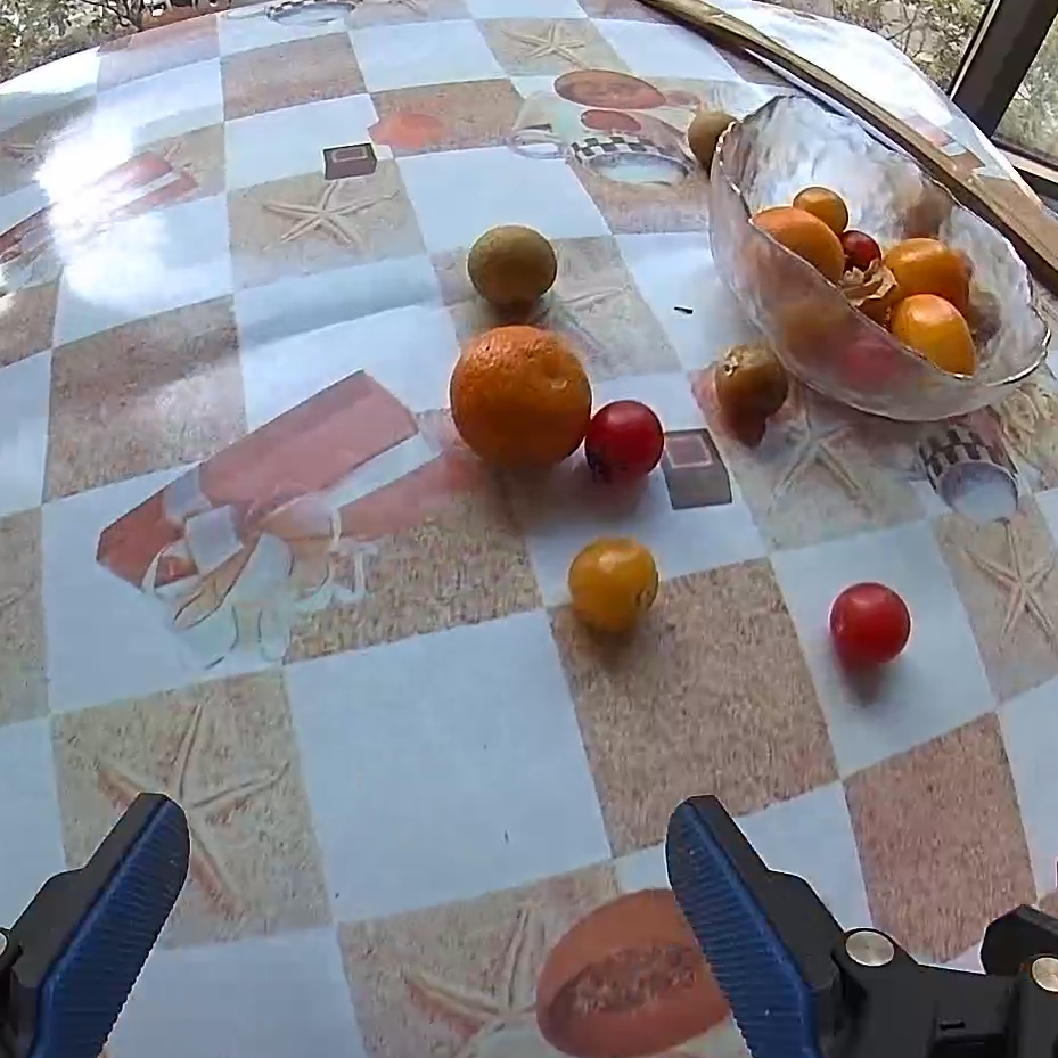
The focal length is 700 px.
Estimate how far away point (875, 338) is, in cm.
14.6
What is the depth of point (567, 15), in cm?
27.6
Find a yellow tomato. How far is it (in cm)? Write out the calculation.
Pixel: (610, 583)
Edges: (582, 626), (639, 543)
Size in pixels = sqrt((639 - 582)**2 + (626 - 543)**2) = 101 px
Actual size ~ 2.4 cm
Depth = focal length * actual size / size in pixels = 700 * 2.4 / 101 = 16.6 cm
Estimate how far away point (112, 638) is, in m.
0.173
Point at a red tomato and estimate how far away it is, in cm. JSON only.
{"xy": [625, 441], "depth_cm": 17.0}
